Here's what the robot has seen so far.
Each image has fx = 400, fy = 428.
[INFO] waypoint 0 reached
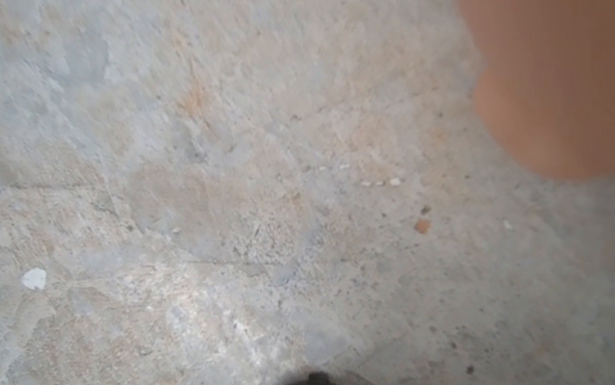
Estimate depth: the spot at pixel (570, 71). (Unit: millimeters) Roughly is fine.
97
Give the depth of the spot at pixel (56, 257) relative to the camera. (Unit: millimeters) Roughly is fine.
120
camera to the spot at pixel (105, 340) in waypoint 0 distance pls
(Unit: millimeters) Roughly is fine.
116
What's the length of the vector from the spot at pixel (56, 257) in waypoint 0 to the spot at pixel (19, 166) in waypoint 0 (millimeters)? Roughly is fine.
29
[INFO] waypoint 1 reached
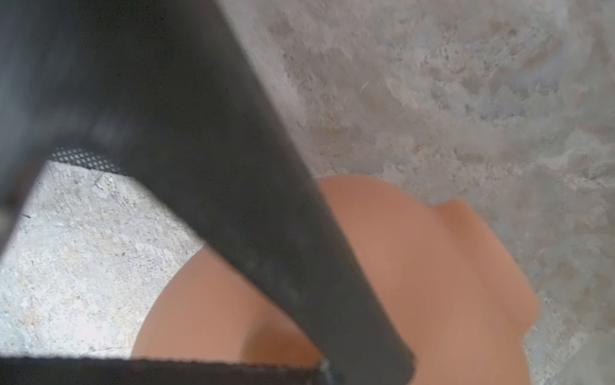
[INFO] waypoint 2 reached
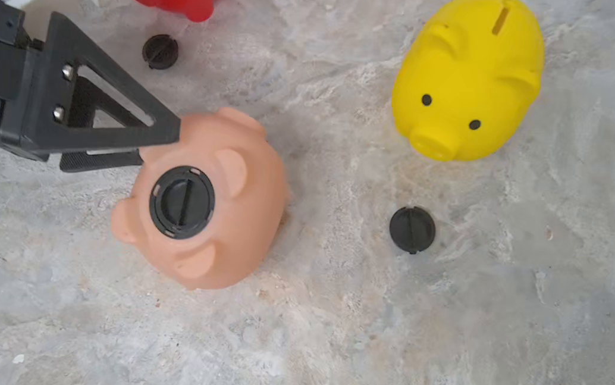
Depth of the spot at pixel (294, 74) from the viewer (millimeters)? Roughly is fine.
403
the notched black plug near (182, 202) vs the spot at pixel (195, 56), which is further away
spot at pixel (195, 56)
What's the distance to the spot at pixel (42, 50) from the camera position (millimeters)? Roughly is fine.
209
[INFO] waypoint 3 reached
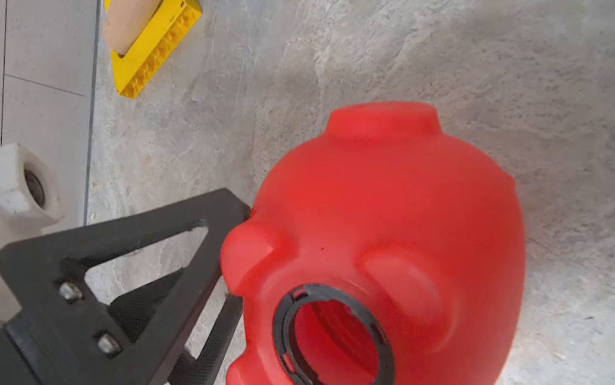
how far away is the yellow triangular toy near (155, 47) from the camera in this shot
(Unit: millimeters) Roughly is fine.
322
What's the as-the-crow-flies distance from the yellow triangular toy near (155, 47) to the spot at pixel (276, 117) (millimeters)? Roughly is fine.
127
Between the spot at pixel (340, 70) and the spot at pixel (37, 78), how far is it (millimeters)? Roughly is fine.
378
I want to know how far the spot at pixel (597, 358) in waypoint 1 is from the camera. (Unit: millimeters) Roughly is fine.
196
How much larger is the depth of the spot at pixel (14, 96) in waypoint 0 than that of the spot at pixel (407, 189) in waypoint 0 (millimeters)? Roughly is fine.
22
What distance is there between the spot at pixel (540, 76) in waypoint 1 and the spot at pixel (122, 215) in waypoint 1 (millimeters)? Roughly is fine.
195
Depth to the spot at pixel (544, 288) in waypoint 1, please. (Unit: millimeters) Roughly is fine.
192
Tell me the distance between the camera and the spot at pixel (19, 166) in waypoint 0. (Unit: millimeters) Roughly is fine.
123
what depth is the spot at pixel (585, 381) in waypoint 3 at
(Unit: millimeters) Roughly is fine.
169
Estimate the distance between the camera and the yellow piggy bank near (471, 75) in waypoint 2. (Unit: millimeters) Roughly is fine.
282
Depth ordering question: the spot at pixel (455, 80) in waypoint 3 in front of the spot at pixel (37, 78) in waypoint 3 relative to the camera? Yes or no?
yes
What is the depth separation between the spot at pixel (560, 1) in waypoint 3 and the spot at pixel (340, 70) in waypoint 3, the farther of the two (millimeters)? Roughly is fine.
58
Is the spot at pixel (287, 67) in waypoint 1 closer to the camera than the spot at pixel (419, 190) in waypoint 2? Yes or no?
yes
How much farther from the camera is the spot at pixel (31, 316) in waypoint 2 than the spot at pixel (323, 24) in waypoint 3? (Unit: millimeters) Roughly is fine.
58
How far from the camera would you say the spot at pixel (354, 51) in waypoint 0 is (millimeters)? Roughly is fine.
105
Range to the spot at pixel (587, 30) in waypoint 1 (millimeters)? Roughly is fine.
193
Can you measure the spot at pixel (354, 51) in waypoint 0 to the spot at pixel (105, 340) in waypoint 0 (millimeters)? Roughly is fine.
105
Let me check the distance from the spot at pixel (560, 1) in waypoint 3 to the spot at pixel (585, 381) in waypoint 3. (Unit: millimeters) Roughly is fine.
152
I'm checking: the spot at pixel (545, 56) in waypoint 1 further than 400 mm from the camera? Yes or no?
no
